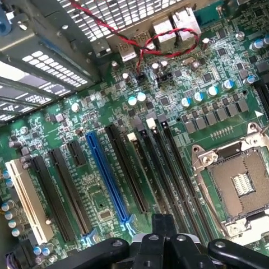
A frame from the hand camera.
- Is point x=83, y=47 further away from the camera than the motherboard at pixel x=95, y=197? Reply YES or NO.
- NO
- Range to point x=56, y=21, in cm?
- 13.8 cm
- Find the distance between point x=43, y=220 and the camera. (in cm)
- 22.0 cm
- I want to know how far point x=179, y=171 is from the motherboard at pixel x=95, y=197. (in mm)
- 88 mm
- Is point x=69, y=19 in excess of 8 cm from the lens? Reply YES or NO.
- YES
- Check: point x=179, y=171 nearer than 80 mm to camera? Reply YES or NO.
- NO
